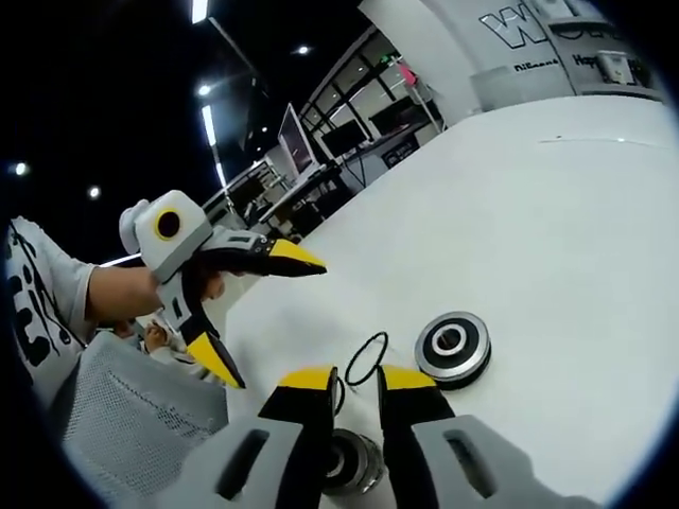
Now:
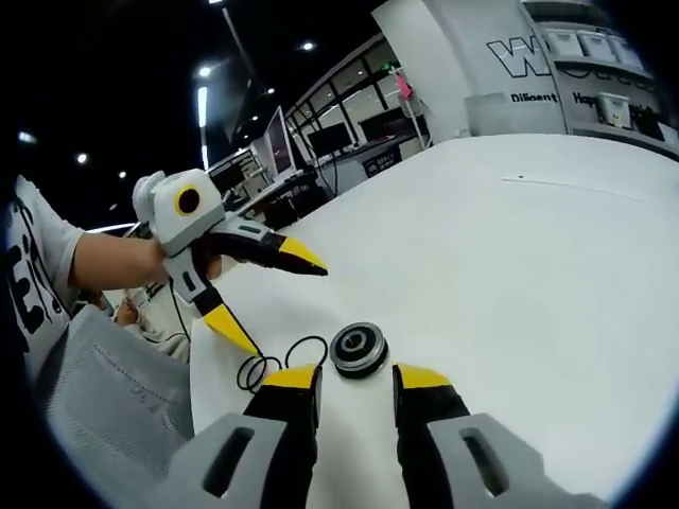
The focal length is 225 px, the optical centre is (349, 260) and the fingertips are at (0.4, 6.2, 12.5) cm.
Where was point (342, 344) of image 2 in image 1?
[432, 344]
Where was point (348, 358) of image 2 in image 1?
[444, 364]
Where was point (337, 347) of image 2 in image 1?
[426, 351]
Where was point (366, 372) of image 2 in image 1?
[471, 378]
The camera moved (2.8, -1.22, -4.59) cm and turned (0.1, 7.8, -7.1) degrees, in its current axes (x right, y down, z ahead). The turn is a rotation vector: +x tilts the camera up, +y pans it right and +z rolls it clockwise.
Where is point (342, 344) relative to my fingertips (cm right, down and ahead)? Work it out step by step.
Same point in image 1: (432, 344)
Lens distortion: too large to triangulate
Estimated depth: about 15.8 cm
Right of the camera: about -0.6 cm
Down from the camera: about 6.2 cm
From the fingertips = (right, down, depth) - fingertips = (-0.6, 6.2, 15.8) - (0.4, 6.2, 12.5) = (-1.0, 0.0, 3.3) cm
If I closed now, would that point be between the fingertips? no
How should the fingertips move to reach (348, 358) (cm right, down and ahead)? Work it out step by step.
Same point in image 1: (444, 364)
Lens distortion: too large to triangulate
Estimated depth: about 14.6 cm
Right of the camera: about -0.1 cm
Down from the camera: about 6.8 cm
From the fingertips = (right, down, depth) - fingertips = (-0.1, 6.8, 14.6) - (0.4, 6.2, 12.5) = (-0.5, 0.6, 2.1) cm
If I closed now, would that point be between the fingertips? no
